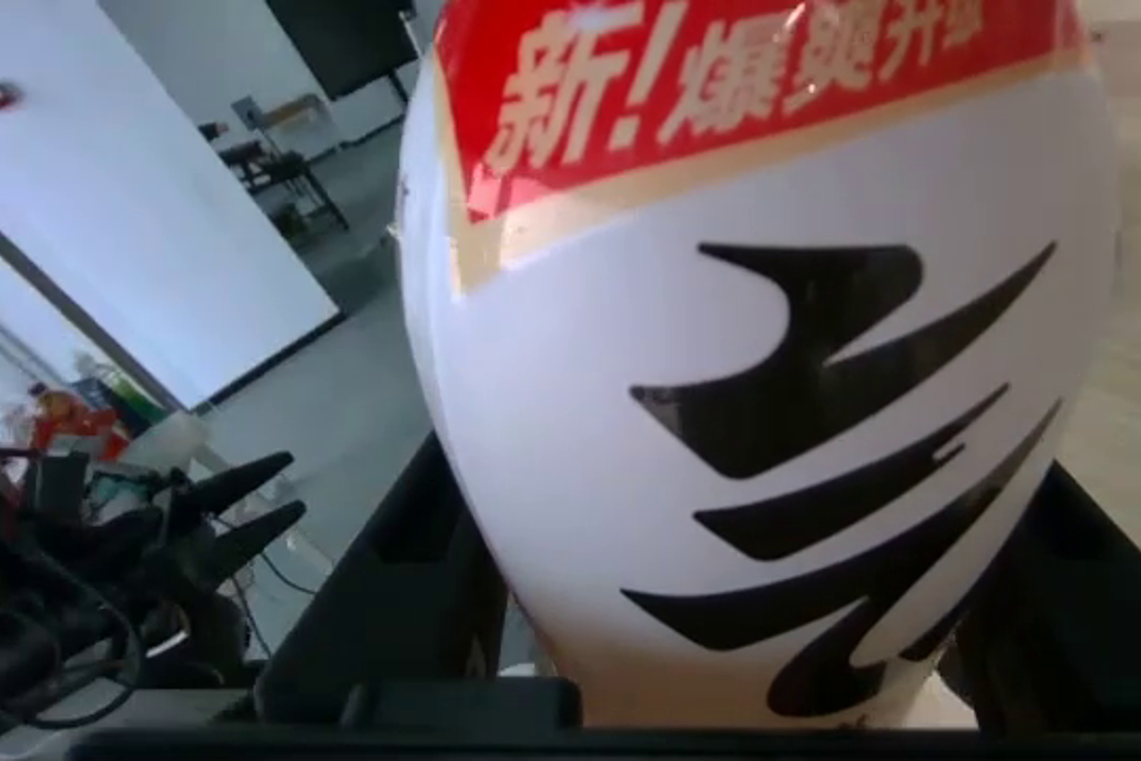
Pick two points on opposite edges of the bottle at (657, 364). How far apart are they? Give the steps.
Actual size ~ 6.6 cm
Endpoints: (417, 364), (1087, 364)
Apparent size = 1087 - 417 = 670 px
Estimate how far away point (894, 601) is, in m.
0.07
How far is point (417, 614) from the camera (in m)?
0.07
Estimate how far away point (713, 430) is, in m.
0.06
